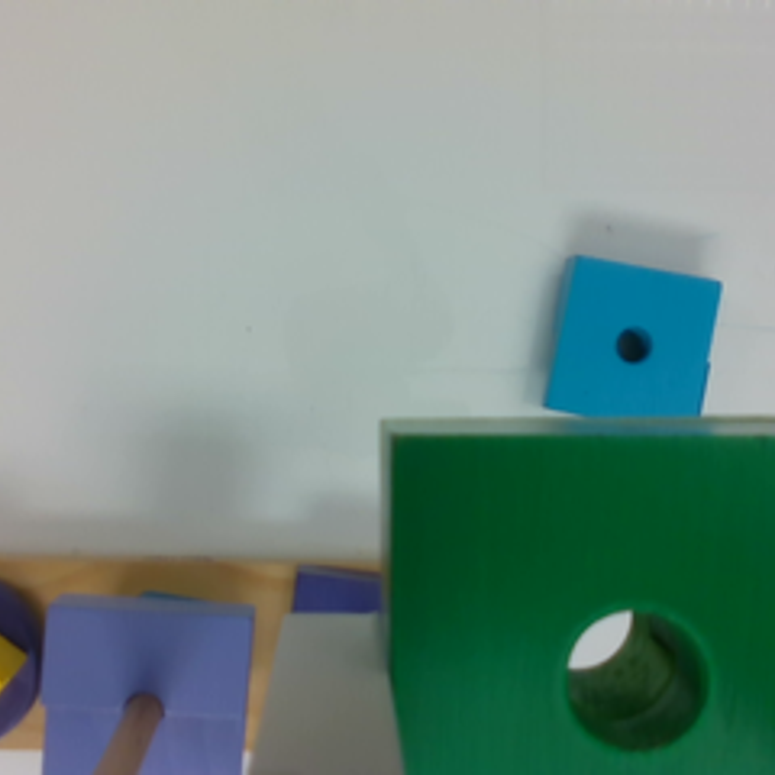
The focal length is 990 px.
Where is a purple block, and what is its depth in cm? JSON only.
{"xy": [179, 653], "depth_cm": 37.8}
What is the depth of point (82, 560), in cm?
45.1
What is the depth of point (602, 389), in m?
0.448
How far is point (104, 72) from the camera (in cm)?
46.1
